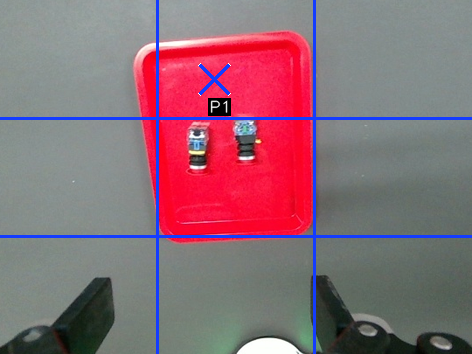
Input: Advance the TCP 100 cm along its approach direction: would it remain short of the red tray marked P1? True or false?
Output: false
